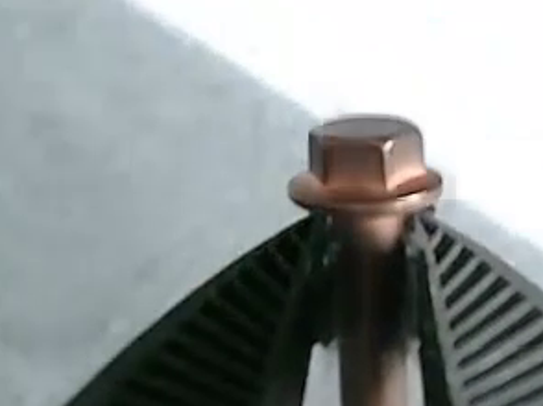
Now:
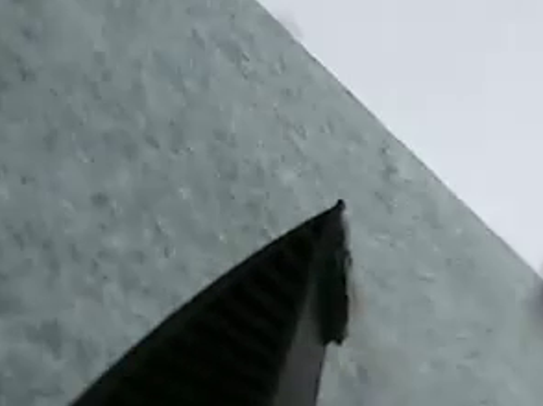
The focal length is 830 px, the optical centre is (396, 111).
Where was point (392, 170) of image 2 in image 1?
[263, 116]
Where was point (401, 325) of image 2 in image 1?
hidden
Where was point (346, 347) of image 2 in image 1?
hidden
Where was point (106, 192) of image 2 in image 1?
out of view
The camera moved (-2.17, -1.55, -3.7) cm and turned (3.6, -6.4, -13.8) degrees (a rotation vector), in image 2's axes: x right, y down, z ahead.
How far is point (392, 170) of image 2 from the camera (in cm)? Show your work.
Same point in image 1: (263, 116)
Lens distortion: small
With the camera's turn undone = (263, 116) rotated by (-3.6, 6.4, 13.8) degrees = (352, 147)
Disparity in x = 352 - 392 = -40 px
Pixels from centre = 352 - 396 = -44 px
Depth = (focal length · move right - pixels from centre · move ahead) / disparity = (830 · (-2.17) - (-44) · (-3.7)) / (-40) = (-1801.1 - 162.8) / (-40) = -1963.9 / (-40) = 49.1 cm
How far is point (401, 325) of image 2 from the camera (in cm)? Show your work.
Same point in image 1: hidden, so can't triangulate
Depth by eye ≈ 39.4 cm
